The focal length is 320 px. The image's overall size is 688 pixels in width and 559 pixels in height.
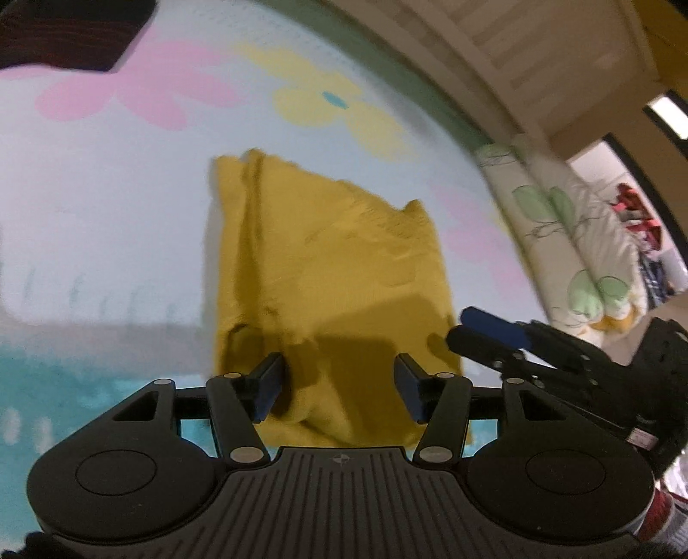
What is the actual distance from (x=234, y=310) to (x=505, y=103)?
1228mm

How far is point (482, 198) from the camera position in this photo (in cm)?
66.4

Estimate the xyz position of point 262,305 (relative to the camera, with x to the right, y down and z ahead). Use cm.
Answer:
(-4.2, 0.9, 16.5)

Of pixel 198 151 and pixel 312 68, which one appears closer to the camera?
pixel 198 151

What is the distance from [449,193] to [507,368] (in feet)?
1.290

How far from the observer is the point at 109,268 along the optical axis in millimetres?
138

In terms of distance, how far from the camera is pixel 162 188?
0.593 feet

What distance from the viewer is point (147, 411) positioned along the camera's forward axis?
81 mm

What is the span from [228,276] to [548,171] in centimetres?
83.3

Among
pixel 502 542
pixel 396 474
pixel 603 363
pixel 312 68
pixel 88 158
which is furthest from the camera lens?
pixel 312 68

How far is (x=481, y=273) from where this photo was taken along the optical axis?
45.4 cm

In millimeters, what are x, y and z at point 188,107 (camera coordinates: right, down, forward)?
(-136, -160, 226)

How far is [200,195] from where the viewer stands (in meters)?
0.199

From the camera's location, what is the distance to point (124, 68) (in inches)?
7.53

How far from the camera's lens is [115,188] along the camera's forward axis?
15.7cm

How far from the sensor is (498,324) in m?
0.217

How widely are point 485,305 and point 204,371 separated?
37.4cm

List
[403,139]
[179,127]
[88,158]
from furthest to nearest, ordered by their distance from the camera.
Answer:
[403,139]
[179,127]
[88,158]

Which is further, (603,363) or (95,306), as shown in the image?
(603,363)

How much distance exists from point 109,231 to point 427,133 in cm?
65.4

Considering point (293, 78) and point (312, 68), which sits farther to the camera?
point (312, 68)

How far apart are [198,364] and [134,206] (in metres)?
0.104

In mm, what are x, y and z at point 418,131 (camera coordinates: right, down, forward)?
(155, -321, 588)
